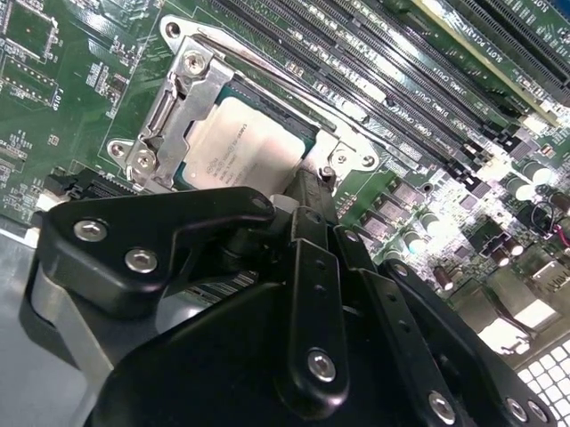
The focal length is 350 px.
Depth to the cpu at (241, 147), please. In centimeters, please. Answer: 14.7 cm
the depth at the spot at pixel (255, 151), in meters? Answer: 0.147 m
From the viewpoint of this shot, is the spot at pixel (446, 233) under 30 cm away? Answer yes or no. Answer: yes
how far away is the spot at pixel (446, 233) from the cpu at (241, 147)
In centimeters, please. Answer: 11.1 cm
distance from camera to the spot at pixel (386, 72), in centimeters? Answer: 13.8 cm
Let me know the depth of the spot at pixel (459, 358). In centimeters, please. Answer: 9.1 cm
